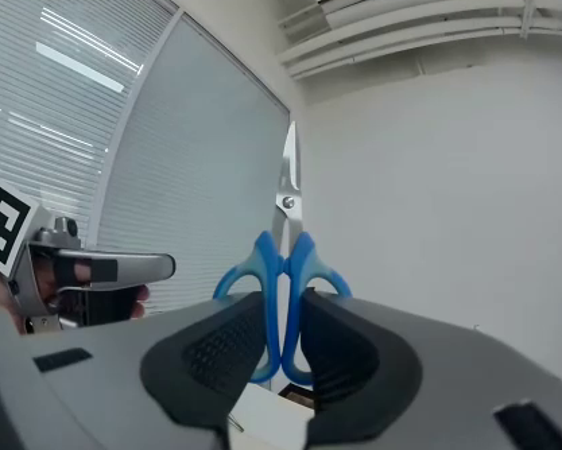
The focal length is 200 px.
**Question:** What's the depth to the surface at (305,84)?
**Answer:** 170.4 centimeters

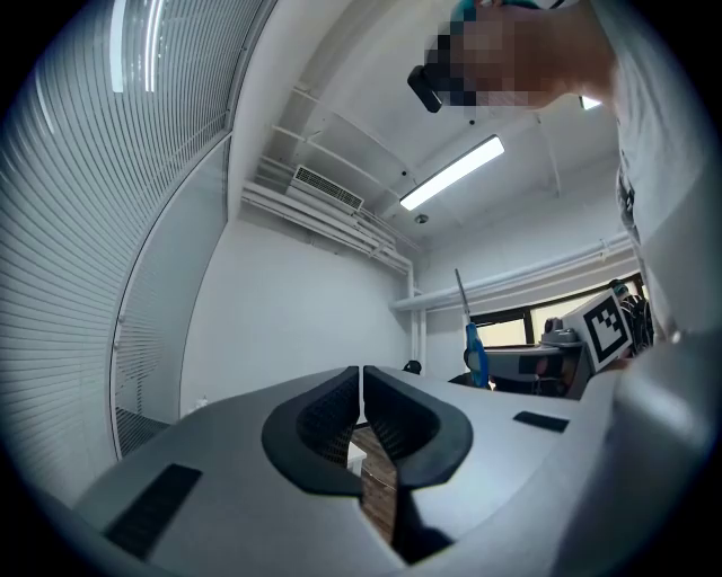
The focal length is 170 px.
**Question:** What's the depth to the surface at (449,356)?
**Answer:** 232.1 centimeters

